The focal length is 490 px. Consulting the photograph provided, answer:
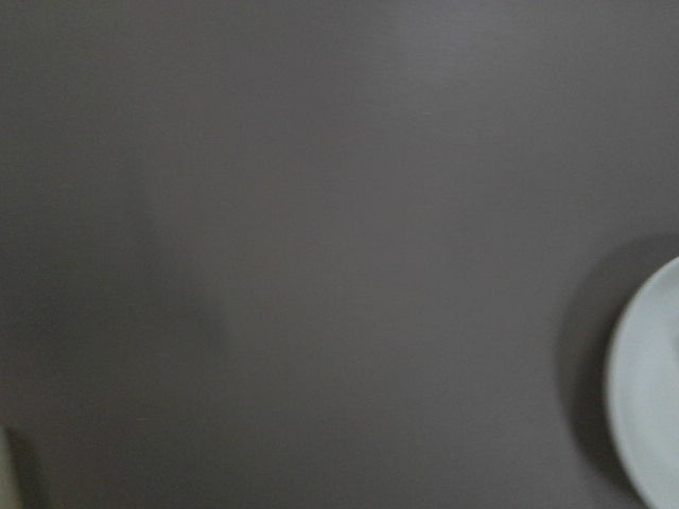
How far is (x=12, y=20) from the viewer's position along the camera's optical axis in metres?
0.331

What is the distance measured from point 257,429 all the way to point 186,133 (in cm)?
19.8

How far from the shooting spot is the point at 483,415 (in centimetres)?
31.7

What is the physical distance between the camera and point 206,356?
1.033 ft

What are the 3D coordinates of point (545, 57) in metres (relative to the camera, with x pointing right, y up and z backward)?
(0.140, 0.136, -0.334)

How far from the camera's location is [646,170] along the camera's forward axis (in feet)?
1.079

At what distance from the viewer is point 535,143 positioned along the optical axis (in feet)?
1.080

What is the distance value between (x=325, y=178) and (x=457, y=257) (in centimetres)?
10.1

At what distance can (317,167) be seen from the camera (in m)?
0.326

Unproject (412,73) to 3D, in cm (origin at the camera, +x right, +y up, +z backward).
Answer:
(4.9, 12.4, -33.2)

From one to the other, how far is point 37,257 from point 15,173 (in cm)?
5.8

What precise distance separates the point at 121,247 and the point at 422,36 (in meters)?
0.244

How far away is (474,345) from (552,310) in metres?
0.055

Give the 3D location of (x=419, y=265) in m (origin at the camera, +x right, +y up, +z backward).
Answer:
(0.052, -0.005, -0.323)

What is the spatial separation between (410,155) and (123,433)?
10.09 inches

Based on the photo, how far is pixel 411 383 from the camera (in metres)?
0.317

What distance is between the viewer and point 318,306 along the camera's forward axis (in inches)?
12.55

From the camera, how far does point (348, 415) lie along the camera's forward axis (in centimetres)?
31.4
